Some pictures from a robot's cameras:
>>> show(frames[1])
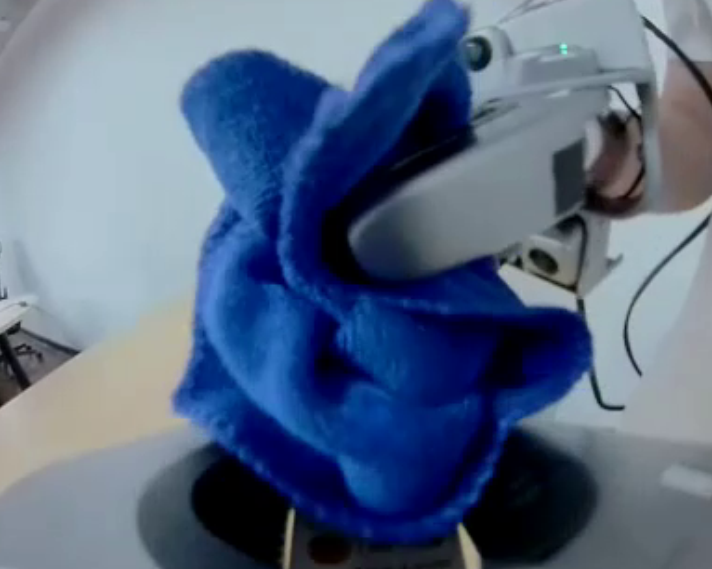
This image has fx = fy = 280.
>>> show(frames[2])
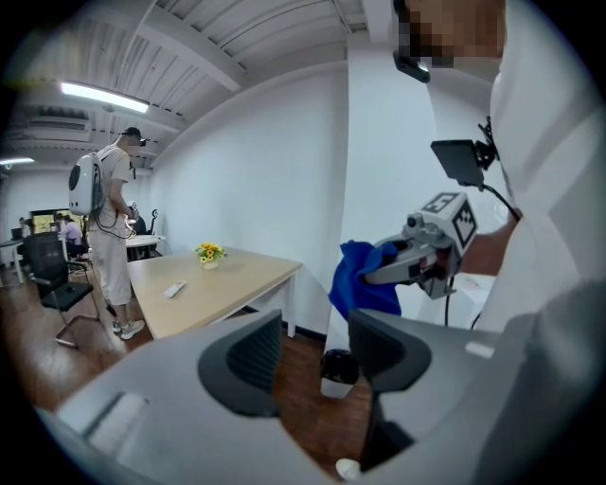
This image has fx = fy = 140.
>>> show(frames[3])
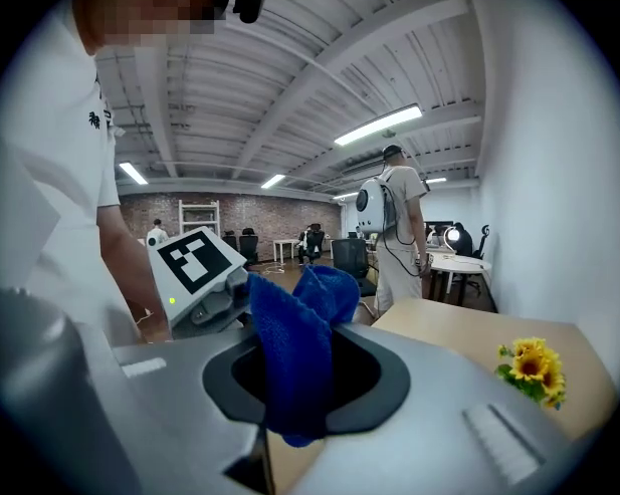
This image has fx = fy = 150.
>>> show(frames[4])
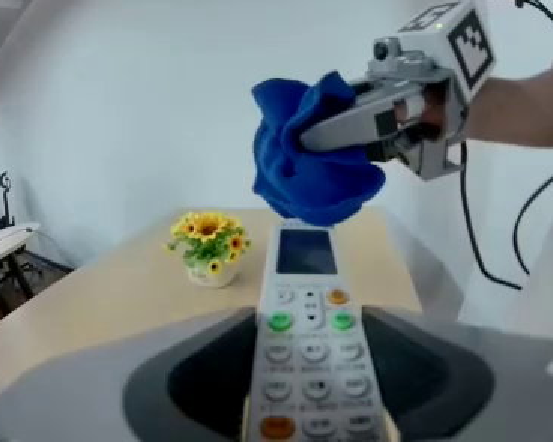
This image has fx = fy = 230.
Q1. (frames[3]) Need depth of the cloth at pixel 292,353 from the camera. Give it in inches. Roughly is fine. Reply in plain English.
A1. 3 inches, roughly.

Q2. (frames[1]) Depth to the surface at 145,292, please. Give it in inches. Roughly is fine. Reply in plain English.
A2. Somewhere near 49 inches.

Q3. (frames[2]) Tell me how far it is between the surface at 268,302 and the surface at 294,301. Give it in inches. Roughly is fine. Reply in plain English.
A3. I get 13 inches.

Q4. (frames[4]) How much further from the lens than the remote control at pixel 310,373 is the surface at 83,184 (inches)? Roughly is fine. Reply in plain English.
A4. Just about 51 inches.

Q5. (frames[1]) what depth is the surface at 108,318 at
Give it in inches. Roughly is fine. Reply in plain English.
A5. Roughly 57 inches.

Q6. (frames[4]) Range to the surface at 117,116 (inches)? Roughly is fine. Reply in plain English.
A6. I'd say 41 inches.

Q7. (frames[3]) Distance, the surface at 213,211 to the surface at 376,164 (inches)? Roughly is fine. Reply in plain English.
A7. It comes to 168 inches.

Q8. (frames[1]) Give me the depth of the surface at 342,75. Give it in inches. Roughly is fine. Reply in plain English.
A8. Depth: 28 inches.

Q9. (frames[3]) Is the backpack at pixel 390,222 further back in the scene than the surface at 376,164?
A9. no

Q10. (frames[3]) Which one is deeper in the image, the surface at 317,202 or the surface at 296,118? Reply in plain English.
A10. The surface at 317,202, by depth.

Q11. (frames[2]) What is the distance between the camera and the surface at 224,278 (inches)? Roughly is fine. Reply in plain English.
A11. Close to 29 inches.

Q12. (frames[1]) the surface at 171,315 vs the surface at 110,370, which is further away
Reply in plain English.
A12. Looks like the surface at 171,315.

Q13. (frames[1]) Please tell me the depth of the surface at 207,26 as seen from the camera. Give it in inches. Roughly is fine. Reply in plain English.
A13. 27 inches from the camera.

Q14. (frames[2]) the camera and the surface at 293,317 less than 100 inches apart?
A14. yes

